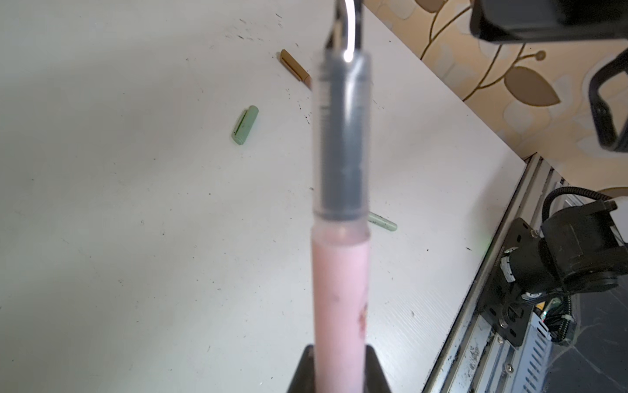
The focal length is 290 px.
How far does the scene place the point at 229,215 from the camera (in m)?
0.334

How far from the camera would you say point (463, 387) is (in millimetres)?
319

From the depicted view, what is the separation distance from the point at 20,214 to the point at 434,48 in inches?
28.19

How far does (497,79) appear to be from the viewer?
1.899ft

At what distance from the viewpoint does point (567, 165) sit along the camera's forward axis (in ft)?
1.850

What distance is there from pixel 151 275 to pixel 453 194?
16.48 inches

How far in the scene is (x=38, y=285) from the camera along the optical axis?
26.1 cm

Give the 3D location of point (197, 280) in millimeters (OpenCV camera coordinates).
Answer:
(-111, 76, 295)

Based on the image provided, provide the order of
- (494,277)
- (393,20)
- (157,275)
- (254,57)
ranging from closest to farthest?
(157,275) < (494,277) < (254,57) < (393,20)

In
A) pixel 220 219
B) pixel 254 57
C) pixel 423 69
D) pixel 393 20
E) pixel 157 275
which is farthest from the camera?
pixel 393 20

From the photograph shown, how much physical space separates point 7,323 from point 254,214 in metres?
0.205

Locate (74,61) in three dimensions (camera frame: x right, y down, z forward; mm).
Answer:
(-275, -146, 364)

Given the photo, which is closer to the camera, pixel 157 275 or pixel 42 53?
pixel 157 275

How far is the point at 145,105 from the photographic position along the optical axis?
36.5 centimetres

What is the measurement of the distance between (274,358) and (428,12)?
674mm

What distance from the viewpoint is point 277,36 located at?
0.494m

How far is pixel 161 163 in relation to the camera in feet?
1.109

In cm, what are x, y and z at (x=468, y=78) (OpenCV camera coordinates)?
(34.3, -24.4, 61.5)

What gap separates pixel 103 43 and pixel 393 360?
0.494m

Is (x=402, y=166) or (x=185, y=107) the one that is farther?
(x=402, y=166)

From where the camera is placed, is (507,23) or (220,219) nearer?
(507,23)

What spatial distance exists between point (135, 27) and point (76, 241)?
0.283 m

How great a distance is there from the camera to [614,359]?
0.398 meters
